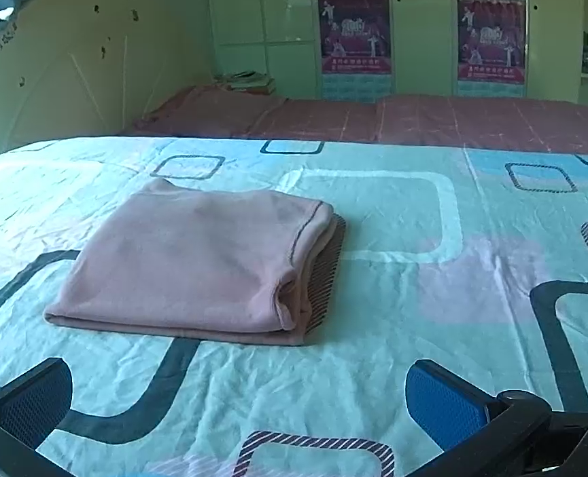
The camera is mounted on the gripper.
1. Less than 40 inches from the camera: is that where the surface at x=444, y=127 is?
no
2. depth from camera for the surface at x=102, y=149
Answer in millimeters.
around 926 millimeters
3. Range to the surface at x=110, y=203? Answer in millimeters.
around 717 millimeters
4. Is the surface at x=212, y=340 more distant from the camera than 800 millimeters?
no
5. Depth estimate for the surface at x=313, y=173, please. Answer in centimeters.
around 78.1 centimeters
